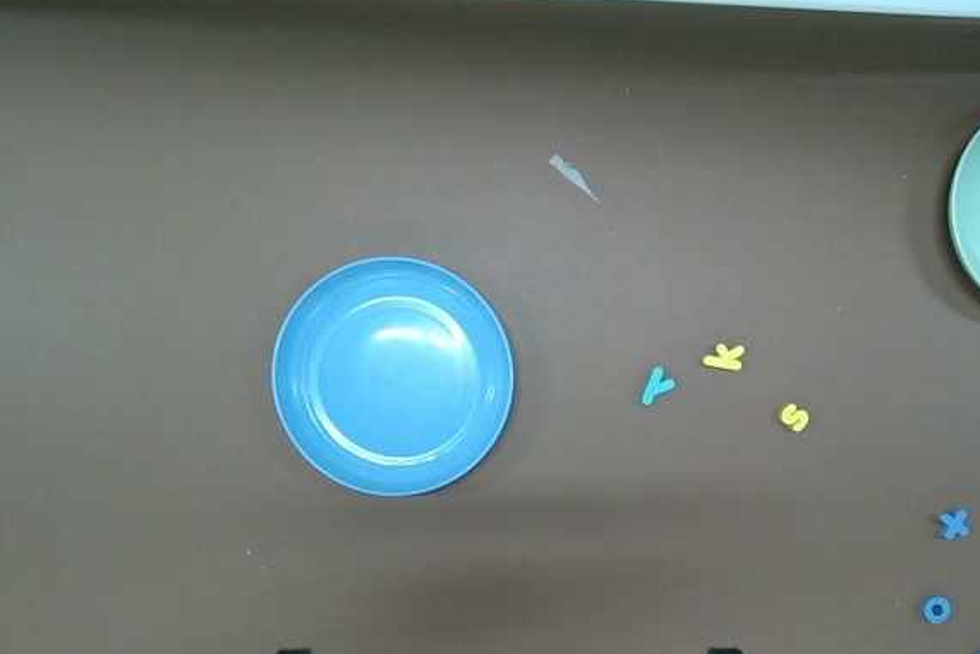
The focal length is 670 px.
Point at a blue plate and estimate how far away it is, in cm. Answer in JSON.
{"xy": [390, 368], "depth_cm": 56.6}
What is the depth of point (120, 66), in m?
0.548
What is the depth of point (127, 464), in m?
0.566
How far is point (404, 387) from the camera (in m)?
0.568
